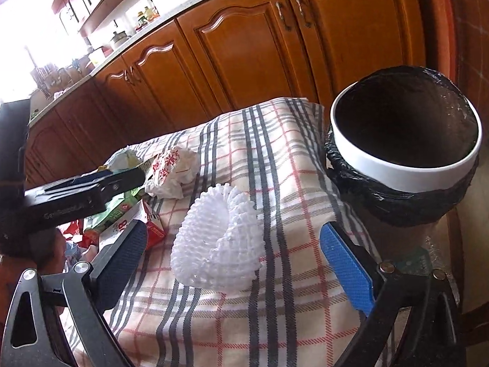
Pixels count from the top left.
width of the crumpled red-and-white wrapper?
2.3 inches
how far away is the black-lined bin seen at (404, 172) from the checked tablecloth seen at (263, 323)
6.5 inches
